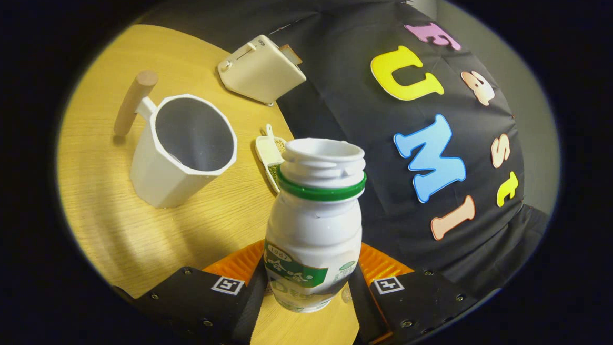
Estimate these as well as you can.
[request] What's the camera depth reading for the small white scoop at (269, 158)?
[reply] about 38.6 cm
[request] Check which of the white faceted cup at (182, 150) and the surface at (281, 229) is farther from the camera.
[reply] the white faceted cup at (182, 150)
[request] Need the farther of the small white bottle at (314, 224) and the cream box-like appliance at (261, 71) from the camera.
[reply] the cream box-like appliance
[request] Does the gap between the lens and the orange ribbed coaster at (377, 263) exceed 4 cm? True or false?
[reply] true
[request] Is the surface at (300, 188) less than 6 cm away from where the picture was taken? True or false?
[reply] false
[request] How do the surface at (233, 126) and the surface at (334, 135) compare, which is closer to the camera?
[reply] the surface at (233, 126)
